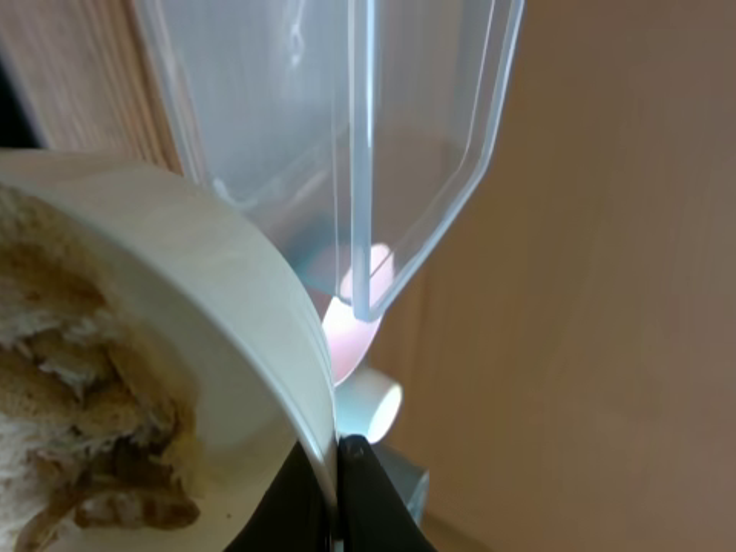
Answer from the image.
Q1. Estimate depth: the surface at x=666, y=180. Measure in cm.
A1. 50.5 centimeters

Q2. Work out how far the surface at x=404, y=111 is from the camera's viewpoint. Measure in cm.
A2. 35.6 centimeters

Q3. So which is further, the surface at x=359, y=296 or the surface at x=368, y=454?
A3. The surface at x=359, y=296

Q4. Measure the surface at x=359, y=296 to the surface at x=404, y=111, straight line. Measure in cm.
A4. 18.1 centimeters

Q5. Estimate how far from the lens the surface at x=417, y=425 is. Measure in cm.
A5. 104.6 centimeters

